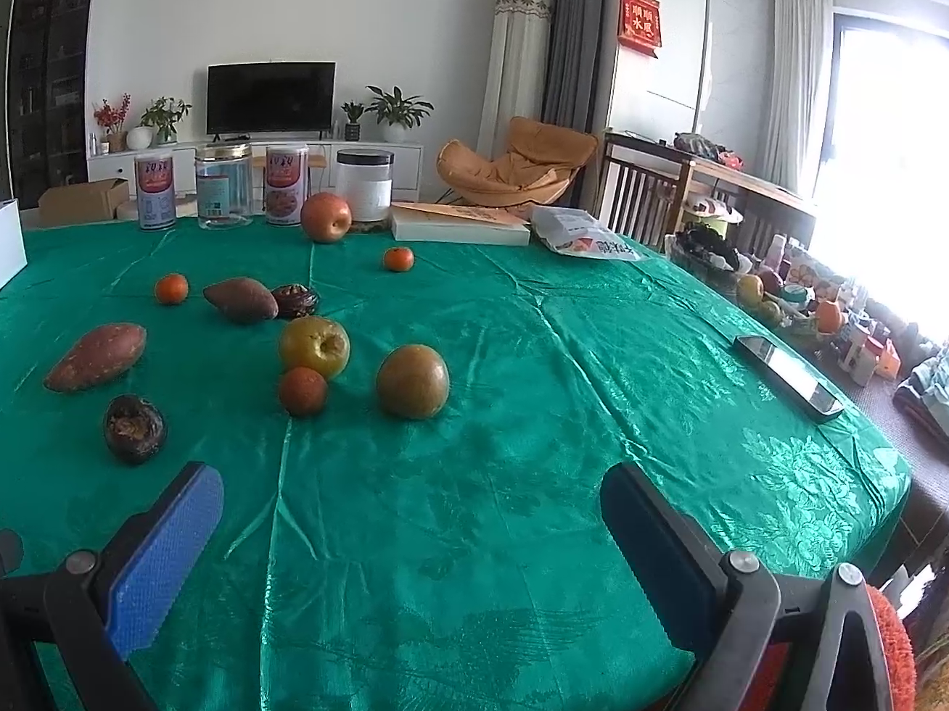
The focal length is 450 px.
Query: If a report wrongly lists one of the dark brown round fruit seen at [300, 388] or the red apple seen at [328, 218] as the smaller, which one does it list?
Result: the red apple
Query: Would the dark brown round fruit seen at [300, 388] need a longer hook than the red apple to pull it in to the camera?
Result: no
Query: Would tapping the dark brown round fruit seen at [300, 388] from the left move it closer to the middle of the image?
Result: yes
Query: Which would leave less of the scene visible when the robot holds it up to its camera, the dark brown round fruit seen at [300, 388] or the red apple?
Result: the red apple
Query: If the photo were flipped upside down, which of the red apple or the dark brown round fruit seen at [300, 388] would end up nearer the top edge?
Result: the dark brown round fruit
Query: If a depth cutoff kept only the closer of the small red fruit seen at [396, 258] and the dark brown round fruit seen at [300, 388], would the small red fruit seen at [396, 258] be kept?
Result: no
